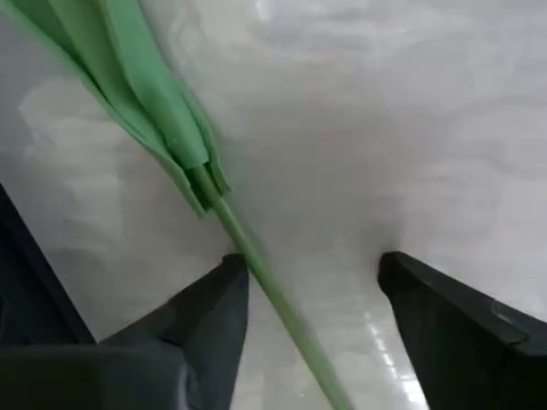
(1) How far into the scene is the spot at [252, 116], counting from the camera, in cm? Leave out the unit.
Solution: 9.1
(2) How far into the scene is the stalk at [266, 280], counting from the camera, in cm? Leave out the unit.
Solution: 10.8
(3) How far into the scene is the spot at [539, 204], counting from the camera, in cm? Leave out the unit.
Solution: 9.9
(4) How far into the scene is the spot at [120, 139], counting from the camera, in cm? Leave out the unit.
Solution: 9.6
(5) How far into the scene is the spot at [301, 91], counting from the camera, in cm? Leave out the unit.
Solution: 8.8
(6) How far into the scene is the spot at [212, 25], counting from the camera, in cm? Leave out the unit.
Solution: 8.5
